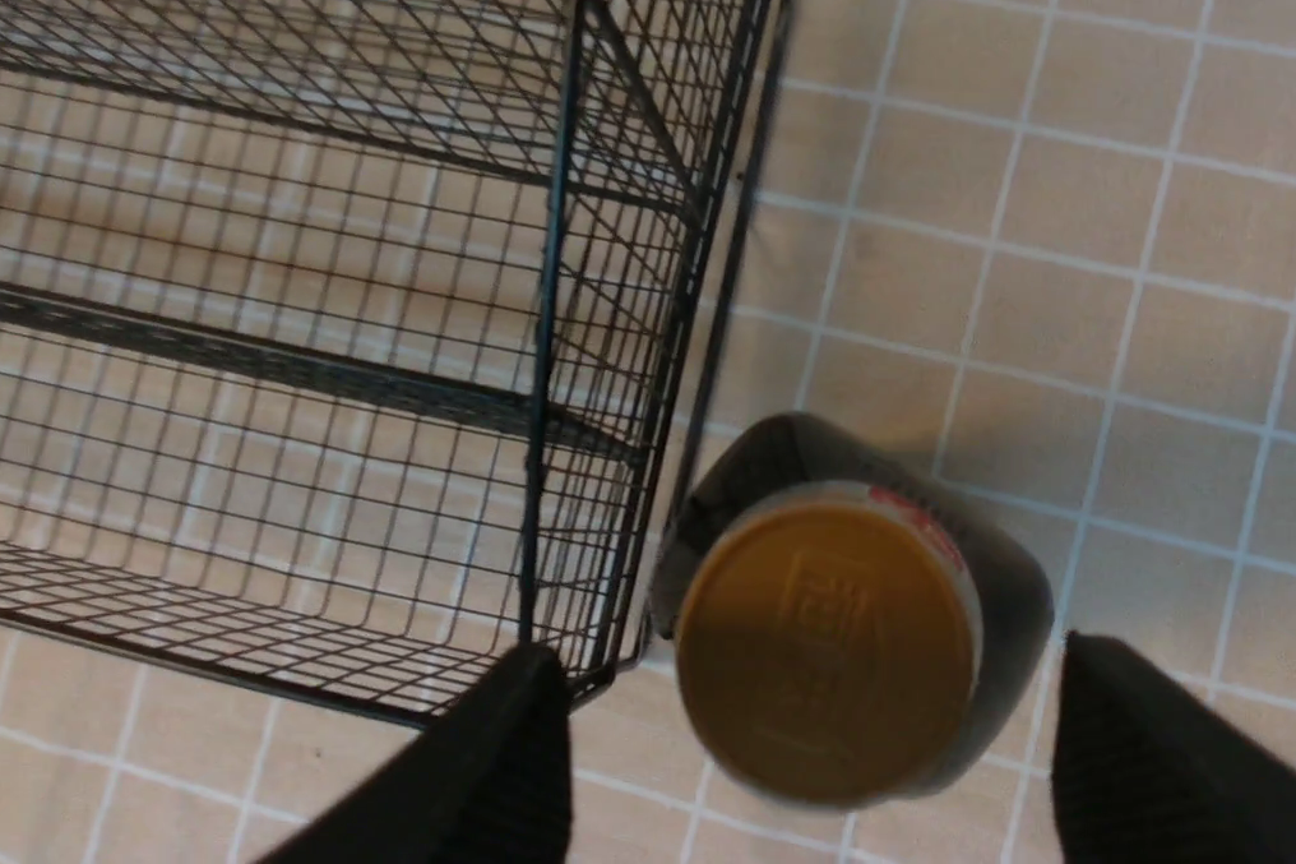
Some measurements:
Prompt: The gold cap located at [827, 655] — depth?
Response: Estimated at 4.9 in.

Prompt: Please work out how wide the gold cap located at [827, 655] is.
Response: Approximately 1.3 in.

